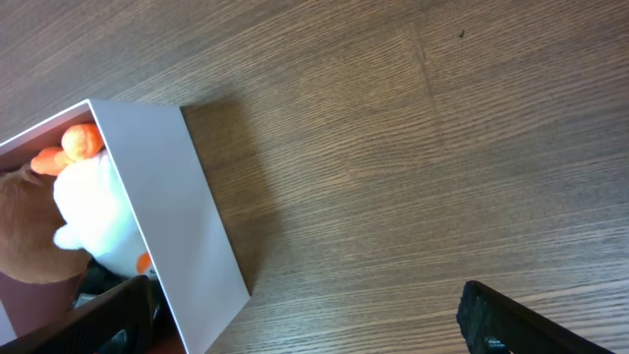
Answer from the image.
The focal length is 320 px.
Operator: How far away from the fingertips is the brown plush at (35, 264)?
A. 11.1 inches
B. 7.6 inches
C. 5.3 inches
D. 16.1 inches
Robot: A
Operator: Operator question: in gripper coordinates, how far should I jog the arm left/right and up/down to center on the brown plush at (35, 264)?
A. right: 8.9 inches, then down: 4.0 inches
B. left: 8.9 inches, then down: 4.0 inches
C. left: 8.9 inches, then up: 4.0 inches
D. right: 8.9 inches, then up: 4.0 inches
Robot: B
